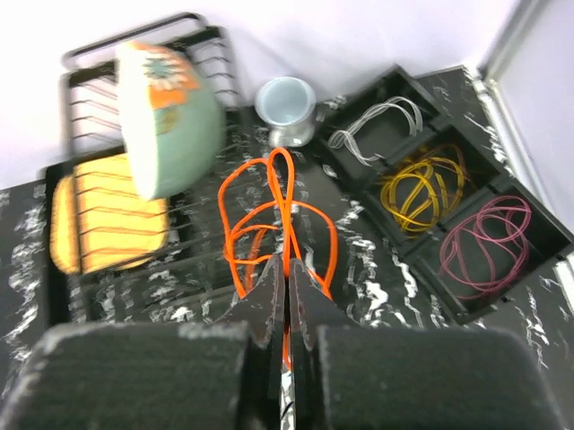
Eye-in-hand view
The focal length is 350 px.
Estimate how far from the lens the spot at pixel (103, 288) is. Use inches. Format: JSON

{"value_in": 23.8}

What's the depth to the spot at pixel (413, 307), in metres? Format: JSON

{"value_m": 0.524}

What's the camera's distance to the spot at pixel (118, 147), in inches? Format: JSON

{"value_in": 23.7}

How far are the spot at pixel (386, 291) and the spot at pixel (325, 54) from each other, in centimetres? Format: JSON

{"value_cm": 37.2}

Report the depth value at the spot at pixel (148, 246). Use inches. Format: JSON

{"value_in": 21.8}

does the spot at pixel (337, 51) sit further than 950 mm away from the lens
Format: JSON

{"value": false}

